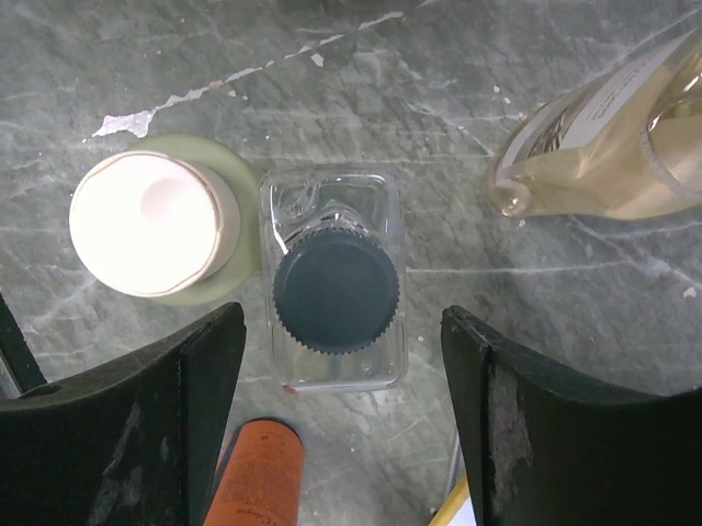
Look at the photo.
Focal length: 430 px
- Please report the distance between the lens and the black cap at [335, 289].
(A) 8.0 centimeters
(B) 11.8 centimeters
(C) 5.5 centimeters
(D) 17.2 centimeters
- B
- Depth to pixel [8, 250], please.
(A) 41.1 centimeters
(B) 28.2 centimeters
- B
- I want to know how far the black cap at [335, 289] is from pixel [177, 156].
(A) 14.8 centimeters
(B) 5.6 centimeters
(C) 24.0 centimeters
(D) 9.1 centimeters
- D
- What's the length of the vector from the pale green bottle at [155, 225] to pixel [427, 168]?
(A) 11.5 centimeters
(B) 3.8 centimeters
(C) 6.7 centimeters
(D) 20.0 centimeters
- D
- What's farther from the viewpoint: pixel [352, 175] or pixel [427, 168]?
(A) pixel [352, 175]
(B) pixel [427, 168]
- B
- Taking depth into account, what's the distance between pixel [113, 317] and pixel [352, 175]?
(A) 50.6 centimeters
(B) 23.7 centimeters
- B
